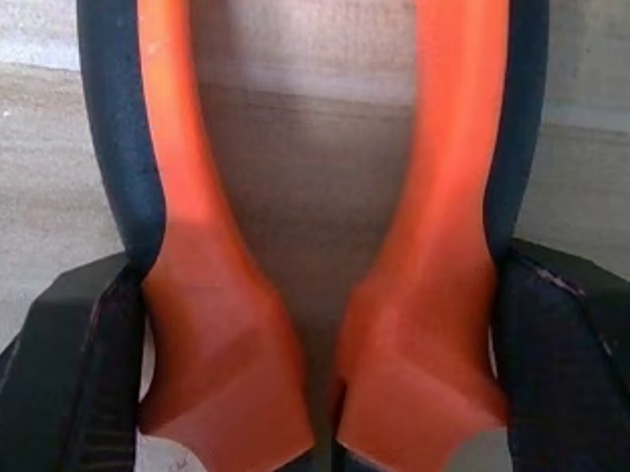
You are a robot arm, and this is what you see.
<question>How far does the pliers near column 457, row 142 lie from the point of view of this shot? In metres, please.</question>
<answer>0.088 m.</answer>
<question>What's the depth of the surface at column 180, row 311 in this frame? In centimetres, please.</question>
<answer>8.6 cm.</answer>
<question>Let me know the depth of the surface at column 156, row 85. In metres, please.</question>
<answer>0.085 m.</answer>
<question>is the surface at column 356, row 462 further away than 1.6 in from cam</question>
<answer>Yes.</answer>
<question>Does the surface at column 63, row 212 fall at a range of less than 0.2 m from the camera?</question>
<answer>Yes.</answer>
